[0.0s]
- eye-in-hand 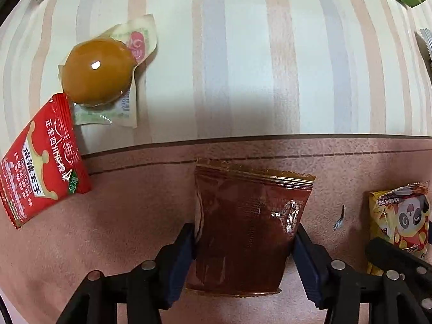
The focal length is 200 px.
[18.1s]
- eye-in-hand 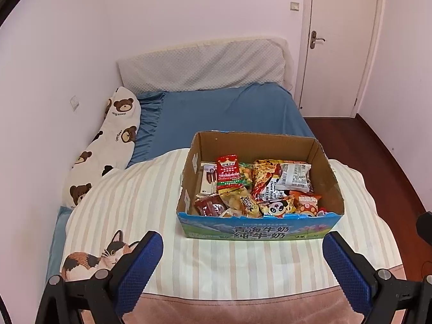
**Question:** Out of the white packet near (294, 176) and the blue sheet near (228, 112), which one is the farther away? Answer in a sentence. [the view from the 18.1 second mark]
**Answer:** The farther one is the blue sheet.

